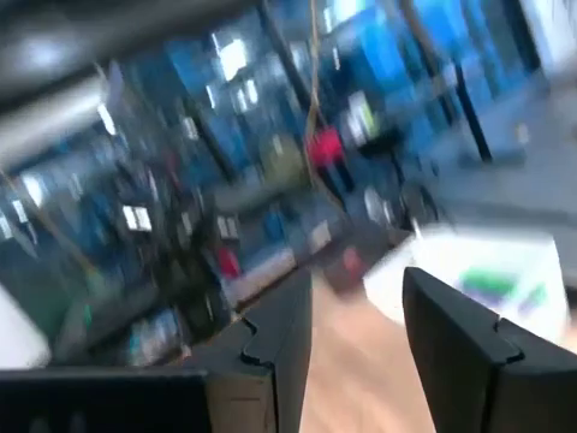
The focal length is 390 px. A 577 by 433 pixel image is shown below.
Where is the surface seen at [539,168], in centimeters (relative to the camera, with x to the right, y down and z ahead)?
(159.3, -30.3, 231.8)

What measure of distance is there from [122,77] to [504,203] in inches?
94.93

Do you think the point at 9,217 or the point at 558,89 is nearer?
the point at 9,217

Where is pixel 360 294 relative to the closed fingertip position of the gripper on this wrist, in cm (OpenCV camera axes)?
(9.0, 10.0, 48.1)

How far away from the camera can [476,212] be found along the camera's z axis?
89.37 inches

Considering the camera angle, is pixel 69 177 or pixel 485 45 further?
pixel 485 45

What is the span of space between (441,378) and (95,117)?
272.4 cm

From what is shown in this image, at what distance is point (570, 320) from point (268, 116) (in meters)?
2.631

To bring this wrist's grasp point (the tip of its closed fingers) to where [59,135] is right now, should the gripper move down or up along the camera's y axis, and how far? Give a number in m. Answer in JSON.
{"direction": "up", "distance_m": 0.498}

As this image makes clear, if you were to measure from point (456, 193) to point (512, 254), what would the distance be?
2.423 metres

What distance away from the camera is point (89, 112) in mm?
2414

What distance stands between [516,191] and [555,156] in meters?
0.426

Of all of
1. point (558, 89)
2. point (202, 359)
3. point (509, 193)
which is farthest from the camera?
point (558, 89)

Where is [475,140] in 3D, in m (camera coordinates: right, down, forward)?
(1.546, -0.632, 3.071)

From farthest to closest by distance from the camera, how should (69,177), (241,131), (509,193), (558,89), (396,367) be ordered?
(558,89)
(241,131)
(69,177)
(509,193)
(396,367)

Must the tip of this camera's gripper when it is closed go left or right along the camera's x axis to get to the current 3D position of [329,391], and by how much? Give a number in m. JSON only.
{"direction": "right", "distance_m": 0.028}

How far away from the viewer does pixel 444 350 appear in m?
0.074

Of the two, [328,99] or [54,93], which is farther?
[328,99]

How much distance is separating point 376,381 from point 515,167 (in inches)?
101.43

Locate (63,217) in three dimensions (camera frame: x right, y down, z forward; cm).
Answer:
(-138.1, 0.3, 251.1)

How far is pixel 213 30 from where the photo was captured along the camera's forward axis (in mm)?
2631

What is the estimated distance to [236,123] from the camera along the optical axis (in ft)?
9.096

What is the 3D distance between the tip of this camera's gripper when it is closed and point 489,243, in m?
0.408

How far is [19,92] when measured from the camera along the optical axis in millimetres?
2276

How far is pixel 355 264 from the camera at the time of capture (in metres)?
0.683

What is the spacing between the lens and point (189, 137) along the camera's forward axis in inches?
102.13

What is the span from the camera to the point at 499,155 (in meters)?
2.763
